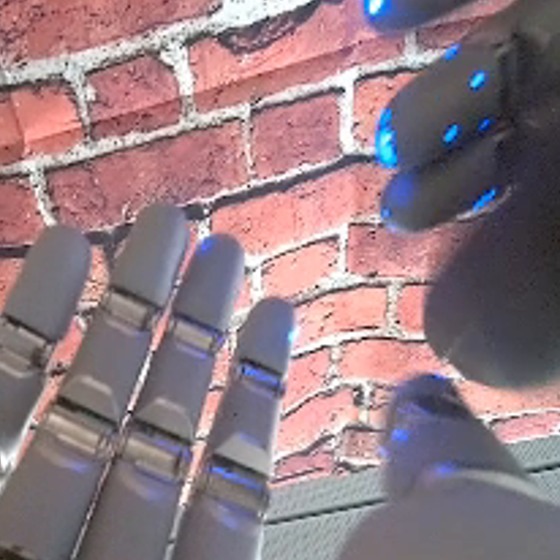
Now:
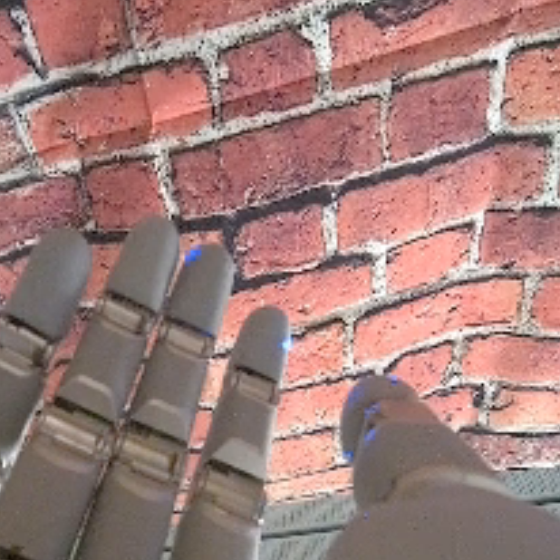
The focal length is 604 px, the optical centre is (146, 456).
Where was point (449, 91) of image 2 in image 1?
[304, 114]
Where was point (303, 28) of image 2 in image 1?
[162, 53]
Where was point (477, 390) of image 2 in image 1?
[356, 390]
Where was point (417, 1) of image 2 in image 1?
[266, 31]
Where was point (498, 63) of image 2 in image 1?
[345, 90]
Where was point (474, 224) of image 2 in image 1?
[338, 237]
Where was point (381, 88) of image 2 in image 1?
[242, 111]
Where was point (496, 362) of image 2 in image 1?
[370, 364]
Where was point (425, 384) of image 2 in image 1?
[308, 387]
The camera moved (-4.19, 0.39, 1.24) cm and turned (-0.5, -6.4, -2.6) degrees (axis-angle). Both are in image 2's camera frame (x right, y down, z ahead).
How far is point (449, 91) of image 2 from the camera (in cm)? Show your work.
Same point in image 1: (304, 114)
Lens distortion: small, but non-square pixels can throw off triangulation
Depth by eye ≈ 50.8 cm
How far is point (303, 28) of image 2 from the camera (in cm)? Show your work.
Same point in image 1: (162, 53)
Lens distortion: small, but non-square pixels can throw off triangulation
Depth by eye ≈ 48.2 cm
